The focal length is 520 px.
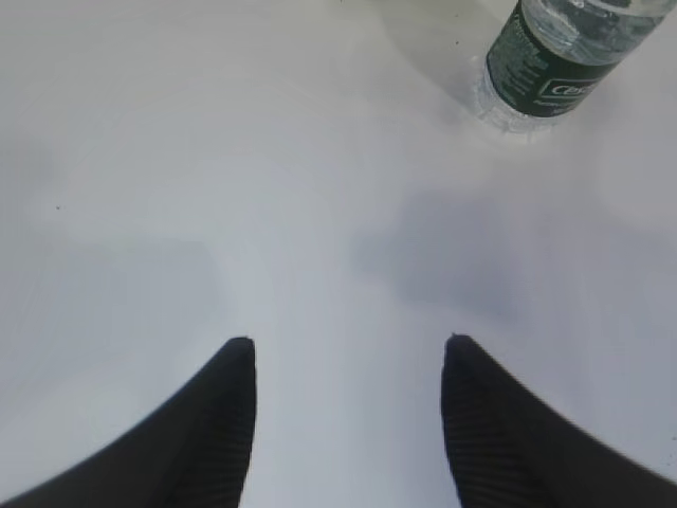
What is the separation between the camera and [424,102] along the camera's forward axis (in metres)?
0.326

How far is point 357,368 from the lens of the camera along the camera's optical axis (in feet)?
0.935

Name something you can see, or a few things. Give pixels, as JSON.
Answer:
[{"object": "water bottle", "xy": [549, 62]}]

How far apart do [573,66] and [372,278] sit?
0.483ft

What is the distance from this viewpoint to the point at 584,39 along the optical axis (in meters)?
0.232

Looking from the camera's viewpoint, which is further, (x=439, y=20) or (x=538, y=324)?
(x=439, y=20)

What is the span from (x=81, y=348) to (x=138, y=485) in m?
0.247

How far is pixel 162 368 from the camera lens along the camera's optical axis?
11.09 inches

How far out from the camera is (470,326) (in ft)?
0.960

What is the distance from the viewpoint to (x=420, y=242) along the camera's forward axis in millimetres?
303

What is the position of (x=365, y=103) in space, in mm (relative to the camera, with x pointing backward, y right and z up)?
(-324, 17, 84)

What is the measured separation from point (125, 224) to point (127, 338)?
64 millimetres

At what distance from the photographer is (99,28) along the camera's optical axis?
12.96 inches

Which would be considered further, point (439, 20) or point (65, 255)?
point (439, 20)

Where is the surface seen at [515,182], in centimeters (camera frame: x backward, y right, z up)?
(-31.4, 10.6, 3.3)

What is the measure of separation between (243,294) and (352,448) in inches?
3.97

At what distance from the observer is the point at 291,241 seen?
0.300 metres

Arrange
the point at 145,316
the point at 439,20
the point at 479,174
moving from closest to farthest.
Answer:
1. the point at 145,316
2. the point at 479,174
3. the point at 439,20
